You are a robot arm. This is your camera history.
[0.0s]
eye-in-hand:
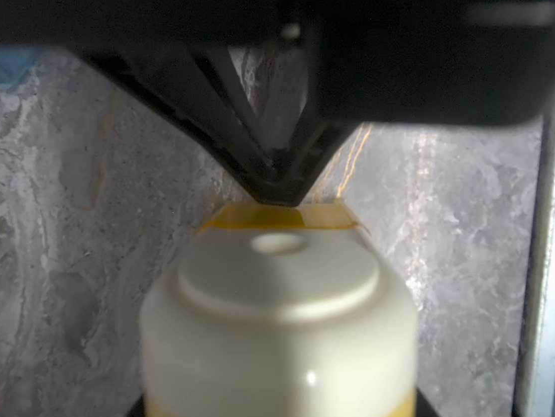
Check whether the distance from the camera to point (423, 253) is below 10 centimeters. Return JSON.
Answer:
{"estimate": false}
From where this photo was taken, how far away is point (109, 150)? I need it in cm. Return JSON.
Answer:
{"estimate_cm": 12.6}
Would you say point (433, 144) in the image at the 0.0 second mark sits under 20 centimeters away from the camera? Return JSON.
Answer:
{"estimate": true}
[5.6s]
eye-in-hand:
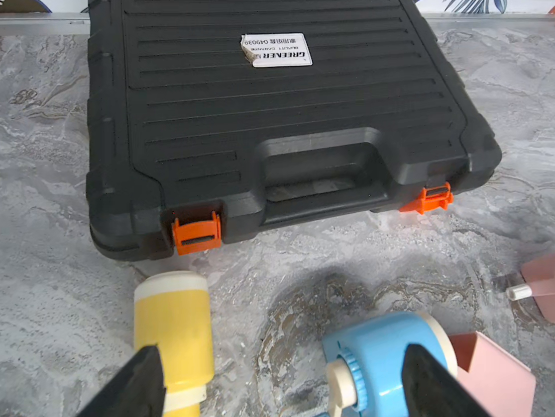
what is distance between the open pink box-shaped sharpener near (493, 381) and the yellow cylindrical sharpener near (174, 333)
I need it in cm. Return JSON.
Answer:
{"estimate_cm": 22.7}
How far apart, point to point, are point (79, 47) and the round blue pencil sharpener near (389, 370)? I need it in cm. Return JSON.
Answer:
{"estimate_cm": 42.6}
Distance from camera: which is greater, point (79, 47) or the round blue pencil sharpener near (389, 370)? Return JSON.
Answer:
{"estimate": "point (79, 47)"}
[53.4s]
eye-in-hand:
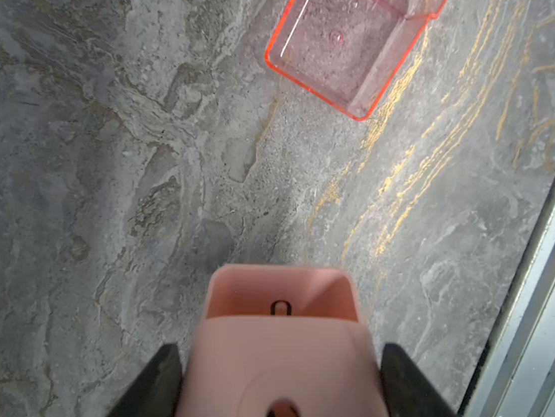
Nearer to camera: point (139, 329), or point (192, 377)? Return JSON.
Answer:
{"estimate": "point (192, 377)"}
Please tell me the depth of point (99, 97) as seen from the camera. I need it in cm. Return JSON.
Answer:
{"estimate_cm": 16.6}
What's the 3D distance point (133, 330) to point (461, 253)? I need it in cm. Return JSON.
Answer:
{"estimate_cm": 19.9}
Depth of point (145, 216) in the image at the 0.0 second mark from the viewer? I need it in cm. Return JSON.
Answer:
{"estimate_cm": 13.0}
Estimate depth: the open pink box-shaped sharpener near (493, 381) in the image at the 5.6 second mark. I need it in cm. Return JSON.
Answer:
{"estimate_cm": 25.3}
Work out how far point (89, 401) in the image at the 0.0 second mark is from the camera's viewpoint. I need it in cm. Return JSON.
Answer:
{"estimate_cm": 14.7}
